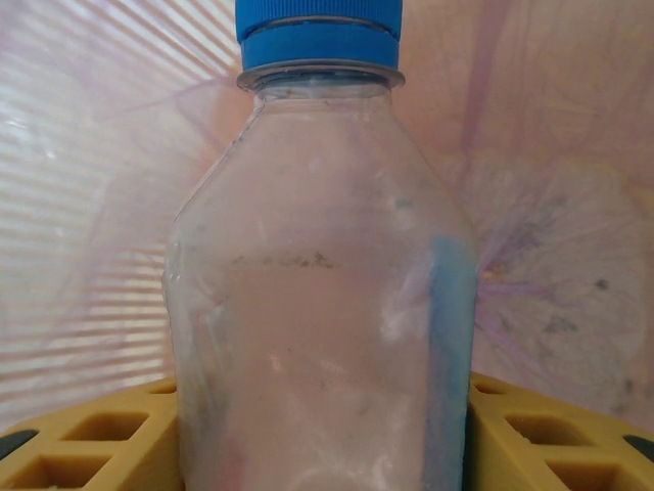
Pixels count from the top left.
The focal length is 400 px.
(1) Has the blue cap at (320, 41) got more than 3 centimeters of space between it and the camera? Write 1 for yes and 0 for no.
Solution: 1
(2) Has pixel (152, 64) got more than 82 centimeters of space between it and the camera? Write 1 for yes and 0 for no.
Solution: 0
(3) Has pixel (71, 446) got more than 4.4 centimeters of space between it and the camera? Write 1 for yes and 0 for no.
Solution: 1
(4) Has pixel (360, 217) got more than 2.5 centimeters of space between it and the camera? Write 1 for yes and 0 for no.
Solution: 1
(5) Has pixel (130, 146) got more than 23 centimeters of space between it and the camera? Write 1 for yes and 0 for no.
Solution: 1
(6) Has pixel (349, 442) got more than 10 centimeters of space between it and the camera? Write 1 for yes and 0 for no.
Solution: 0
